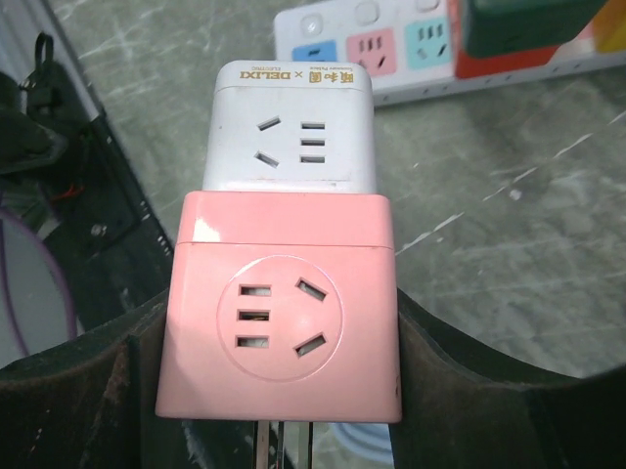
Operator: Which is the closer of the two, the surface at (421, 257) or the surface at (47, 336)?
Robot: the surface at (421, 257)
Operator: Which is the closer of the two, the surface at (285, 153) or the surface at (310, 411)?
Robot: the surface at (310, 411)
Operator: Which is the closer of the two, the surface at (444, 277) or the surface at (195, 324)?
Robot: the surface at (195, 324)
Operator: Estimate the camera's range to the surface at (104, 337).
Robot: 8.9 cm
Operator: what's the real distance the surface at (444, 277) to the surface at (285, 153)
Robot: 22.1 cm
